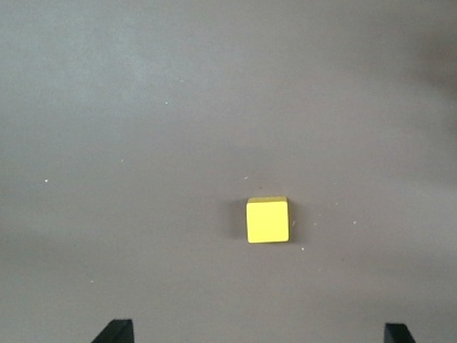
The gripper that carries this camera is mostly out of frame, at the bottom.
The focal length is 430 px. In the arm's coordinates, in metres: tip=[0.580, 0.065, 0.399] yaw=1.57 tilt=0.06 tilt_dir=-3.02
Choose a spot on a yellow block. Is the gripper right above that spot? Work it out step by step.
Yellow block: at (268, 212)
Going straight down, the gripper lands at: (281, 210)
Offset right in the image ≈ -0.017 m
Offset up in the image ≈ -0.002 m
Image right, in the arm's axes = (cos(yaw), sin(yaw)) = (cos(1.57), sin(1.57)) = (0.001, 1.000)
Image up, in the arm's axes = (-sin(yaw), cos(yaw)) = (-1.000, 0.001)
Move = offset right · image right + offset up · image up = -0.017 · (0.001, 1.000) + (-0.002) · (-1.000, 0.001) = (0.002, -0.017) m
Target = tip + move = (0.580, 0.065) + (0.002, -0.017) = (0.582, 0.048) m
Distance to move = √(0.002² + (-0.017)²) = 0.017 m
Lined up (within 0.02 m)? 0.017 < 0.02, so yes
